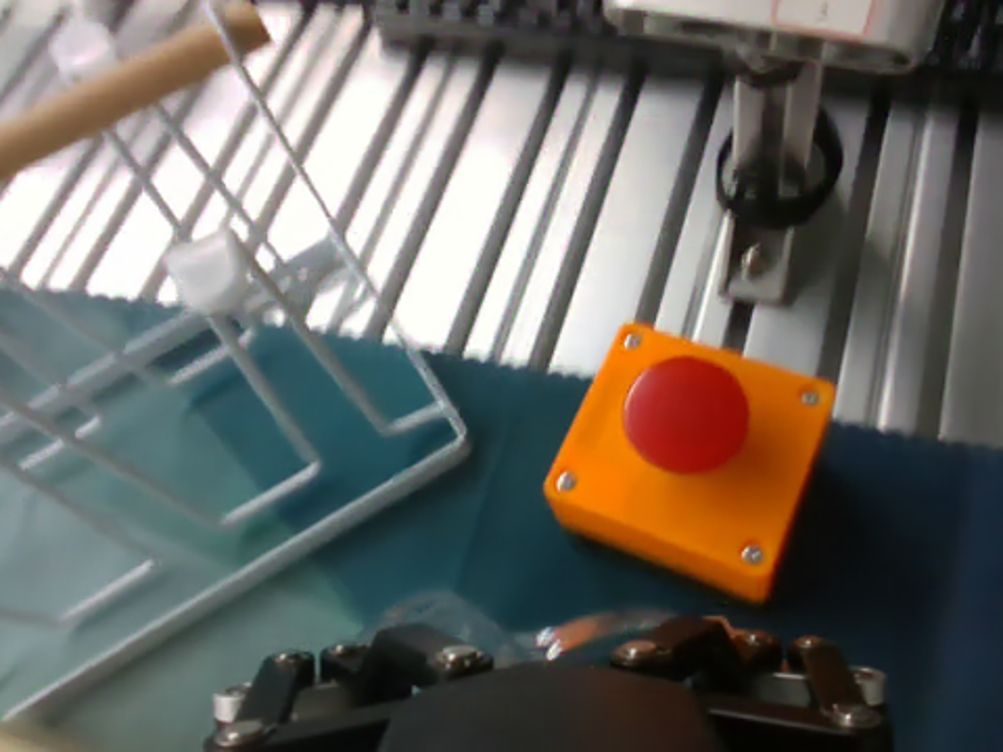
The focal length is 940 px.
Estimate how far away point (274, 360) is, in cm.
42.7
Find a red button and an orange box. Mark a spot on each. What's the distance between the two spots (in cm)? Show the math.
Red button: at (688, 410), depth ≈ 29.4 cm
Orange box: at (696, 521), depth ≈ 29.9 cm
Difference in the image plane ≈ 3.6 cm
Depth difference = 29.9 − 29.4 = 0.5 cm
Straight-line distance = √(difference in the image plane² + depth difference²) = √(3.6² + 0.5²) = 3.6 cm
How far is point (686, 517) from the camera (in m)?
0.30
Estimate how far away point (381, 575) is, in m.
0.37
